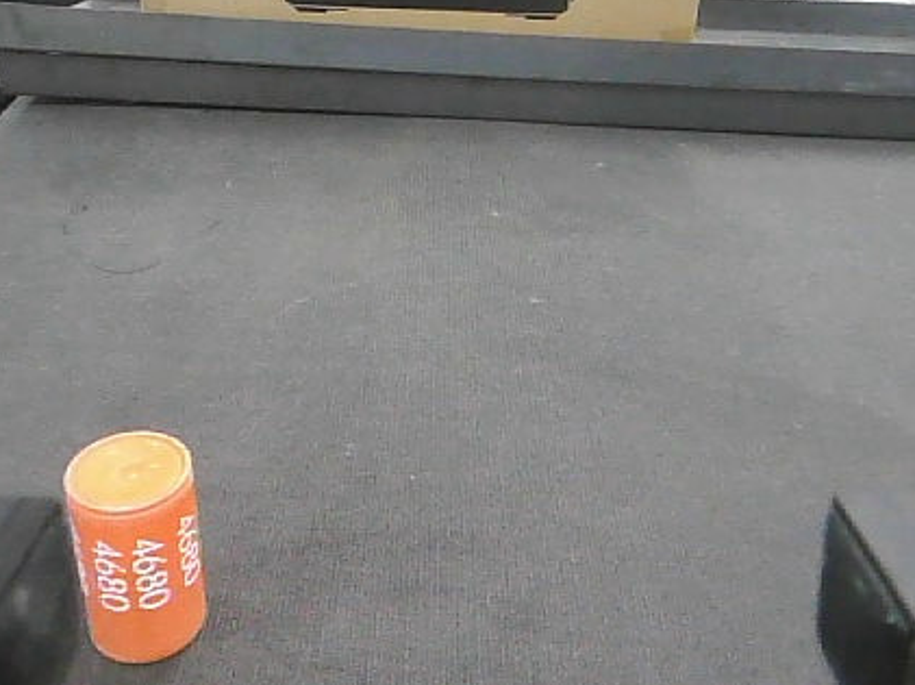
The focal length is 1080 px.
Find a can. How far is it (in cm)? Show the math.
Location: (131, 496)
Edge pixels: (121, 433), (156, 661)
Size in the image = √((156 - 121)² + (661 - 433)²) = 231 px
True size ≈ 8.7 cm
Depth = focal length × true size / size in the image = 1080 × 8.7 / 231 = 40.7 cm
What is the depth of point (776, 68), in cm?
87.5
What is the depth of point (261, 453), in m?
0.525
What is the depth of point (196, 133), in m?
0.857
